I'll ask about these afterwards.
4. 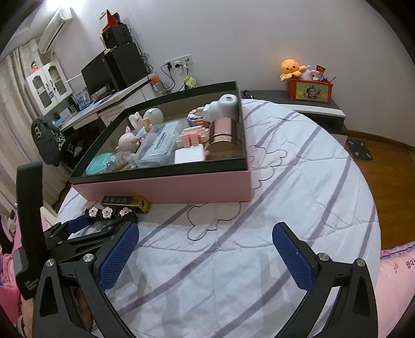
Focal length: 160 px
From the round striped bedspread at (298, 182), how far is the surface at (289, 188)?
Approx. 15 mm.
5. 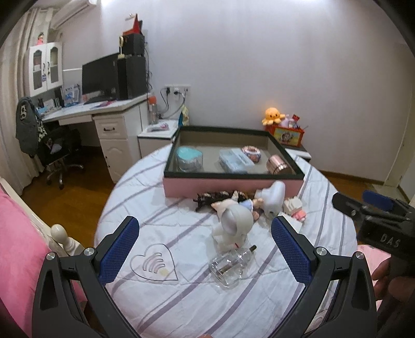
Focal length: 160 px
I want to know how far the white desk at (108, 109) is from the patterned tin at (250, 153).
Approx. 1039 mm.
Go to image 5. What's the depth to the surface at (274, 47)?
Approx. 983 mm.
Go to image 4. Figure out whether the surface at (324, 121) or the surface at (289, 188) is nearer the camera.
The surface at (289, 188).
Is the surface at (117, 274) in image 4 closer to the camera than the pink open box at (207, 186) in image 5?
Yes.
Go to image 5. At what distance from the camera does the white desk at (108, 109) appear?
Approx. 937 mm.
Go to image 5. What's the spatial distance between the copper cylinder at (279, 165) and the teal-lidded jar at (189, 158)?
Approx. 201 mm.
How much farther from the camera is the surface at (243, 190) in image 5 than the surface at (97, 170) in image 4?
75 mm.
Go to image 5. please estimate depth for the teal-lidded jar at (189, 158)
Approx. 342 mm.
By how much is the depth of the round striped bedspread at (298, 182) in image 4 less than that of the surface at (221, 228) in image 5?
63 mm.
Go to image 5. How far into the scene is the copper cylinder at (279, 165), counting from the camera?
Approx. 331 mm.
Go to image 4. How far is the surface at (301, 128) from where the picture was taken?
Approx. 213 mm.
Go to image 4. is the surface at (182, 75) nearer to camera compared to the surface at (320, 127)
No.
